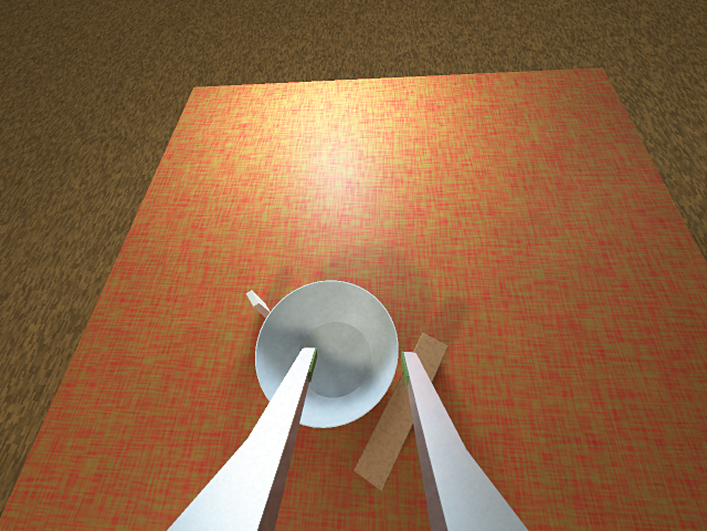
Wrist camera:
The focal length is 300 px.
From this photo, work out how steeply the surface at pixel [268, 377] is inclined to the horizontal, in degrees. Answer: 71
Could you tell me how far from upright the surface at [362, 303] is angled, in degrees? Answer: 22
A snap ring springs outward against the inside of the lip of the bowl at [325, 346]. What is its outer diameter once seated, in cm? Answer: 14.9
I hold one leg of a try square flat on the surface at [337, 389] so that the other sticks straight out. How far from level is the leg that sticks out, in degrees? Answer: 90
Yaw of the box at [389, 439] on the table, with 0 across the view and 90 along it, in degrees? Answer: 59
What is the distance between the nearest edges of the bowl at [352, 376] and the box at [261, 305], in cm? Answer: 3.3
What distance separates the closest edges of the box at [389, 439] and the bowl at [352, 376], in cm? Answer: 0.7
